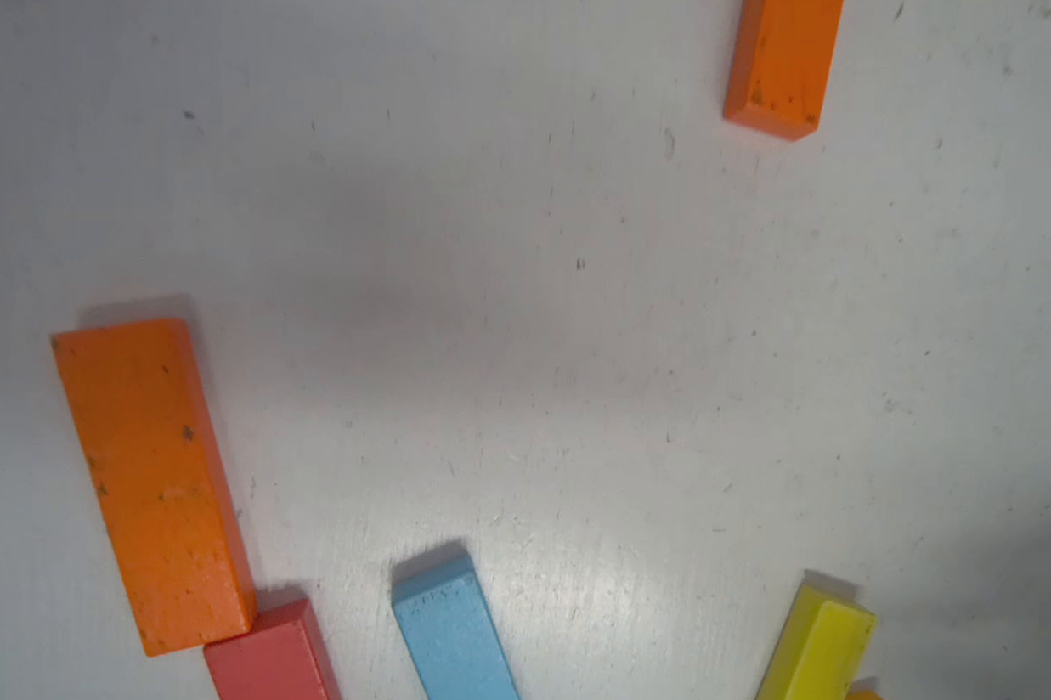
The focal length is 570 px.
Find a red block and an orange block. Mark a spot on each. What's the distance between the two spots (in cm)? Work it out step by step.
Red block: pixel (272, 668), depth ~ 18.1 cm
Orange block: pixel (130, 375), depth ~ 15.8 cm
Offset across the image ~ 9.1 cm
Depth offset = 18.1 - 15.8 = 2.3 cm
Distance = sqrt(offset across the image**2 + depth offset**2) = sqrt(9.1**2 + 2.3**2) = 9.4 cm
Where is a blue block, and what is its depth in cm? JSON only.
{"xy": [442, 612], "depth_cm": 18.9}
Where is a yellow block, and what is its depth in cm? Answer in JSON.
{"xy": [827, 634], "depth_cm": 22.9}
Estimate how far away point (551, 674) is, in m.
0.22
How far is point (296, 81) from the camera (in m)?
0.17
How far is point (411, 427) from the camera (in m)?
0.19
